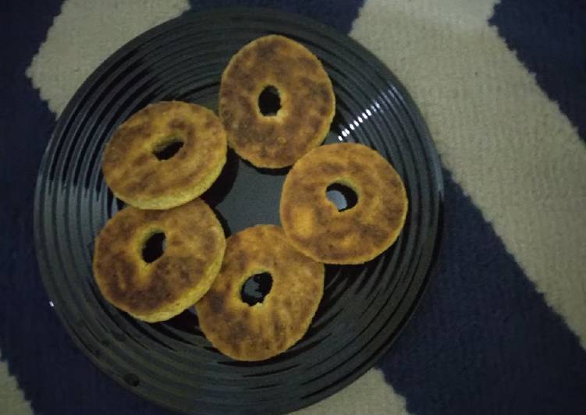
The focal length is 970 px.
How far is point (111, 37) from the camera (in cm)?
59.7
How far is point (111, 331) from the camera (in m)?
0.536
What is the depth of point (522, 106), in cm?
58.4
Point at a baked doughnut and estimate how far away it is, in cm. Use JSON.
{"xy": [275, 307], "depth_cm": 52.2}
